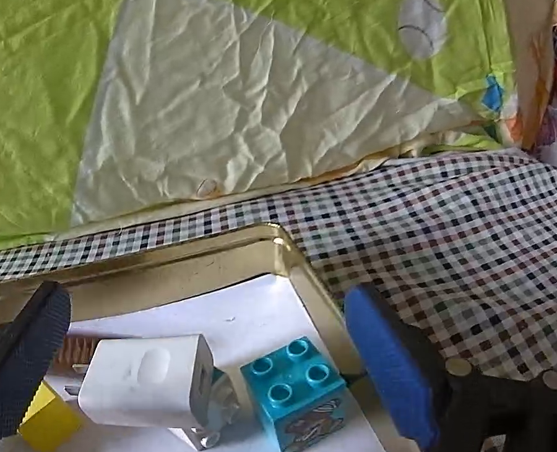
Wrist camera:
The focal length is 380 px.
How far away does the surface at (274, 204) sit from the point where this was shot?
~334 millimeters

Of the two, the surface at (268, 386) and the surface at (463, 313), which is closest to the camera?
the surface at (268, 386)

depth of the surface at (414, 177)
~338 millimeters

